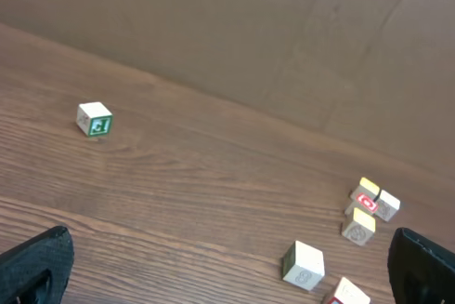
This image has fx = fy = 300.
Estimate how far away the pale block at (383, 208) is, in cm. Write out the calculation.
Physical size ~ 3.7 cm
Opposite edges: (379, 216), (392, 196)
Size in pixels = sqrt((392 - 379)**2 + (216 - 196)**2) = 24 px
Depth = focal length * physical size / size in pixels = 300 * 3.7 / 24 = 46.2 cm
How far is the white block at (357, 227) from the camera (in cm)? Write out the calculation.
Physical size ~ 4.0 cm
Opposite edges: (350, 240), (367, 214)
Size in pixels = sqrt((367 - 350)**2 + (240 - 214)**2) = 31 px
Depth = focal length * physical size / size in pixels = 300 * 4.0 / 31 = 38.7 cm
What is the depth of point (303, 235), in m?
0.368
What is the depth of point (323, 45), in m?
0.581
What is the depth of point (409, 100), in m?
0.641
